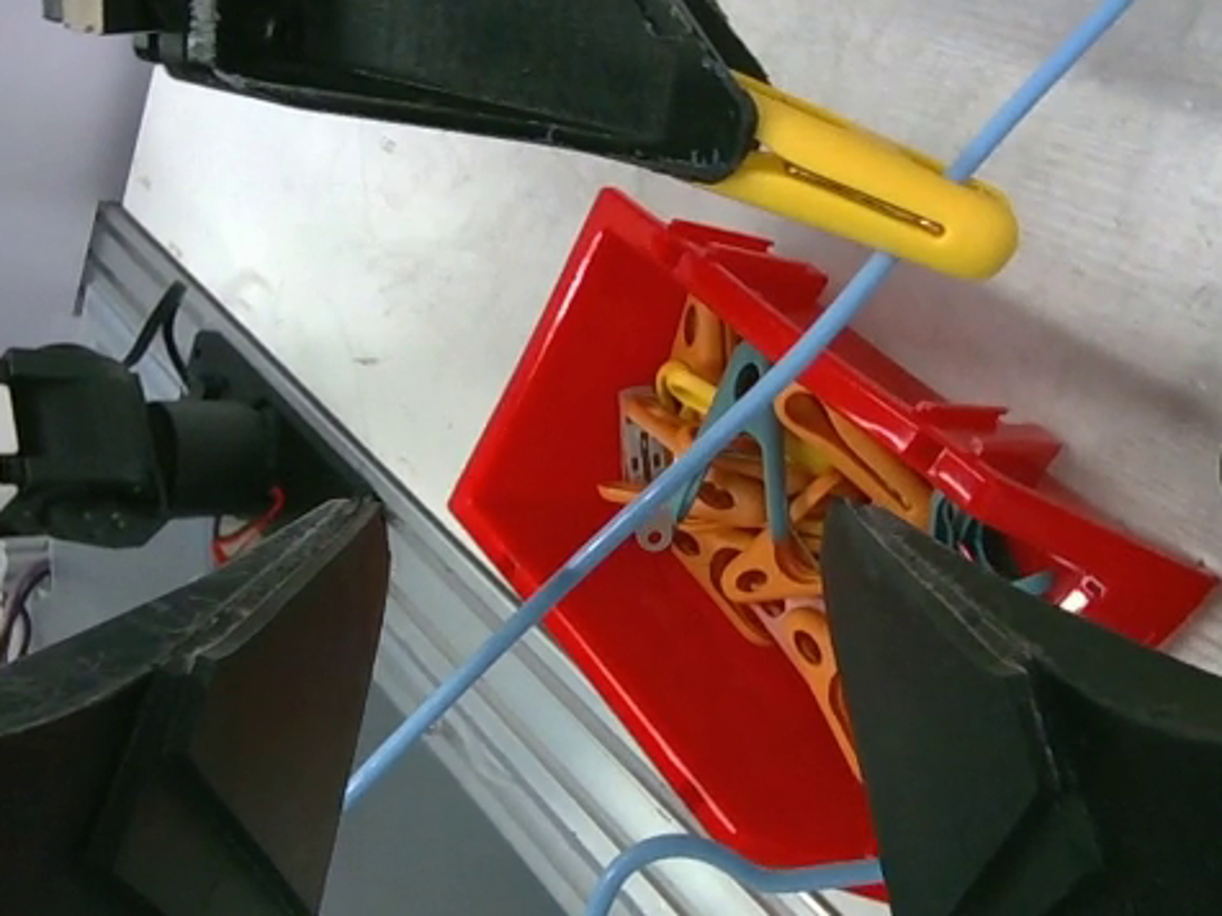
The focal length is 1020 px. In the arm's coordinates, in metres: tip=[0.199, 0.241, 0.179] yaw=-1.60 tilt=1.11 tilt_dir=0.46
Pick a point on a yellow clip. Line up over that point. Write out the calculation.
Yellow clip: at (819, 168)
Spot straight below the gripper: (906, 482)
Gap right in the image ≈ 0.027 m, ignoring height (the point only appears left of the landing spot because of the viewpoint)
Gap up in the image ≈ 0.050 m
Image right, in the arm's axes = (cos(yaw), sin(yaw)) = (cos(-1.60), sin(-1.60)) = (-0.029, -1.000)
Image up, in the arm's axes = (-sin(yaw), cos(yaw)) = (1.000, -0.029)
Move = gap right × image right + gap up × image up = 0.027 × (-0.029, -1.000) + 0.050 × (1.000, -0.029) = (0.049, -0.028) m
Target = tip + move = (0.199, 0.241) + (0.049, -0.028) = (0.248, 0.213) m
Length of the move = √(0.049² + (-0.028)²) = 0.056 m
Already lined up (within 0.02 m)? 0.056 ≥ 0.02, so no
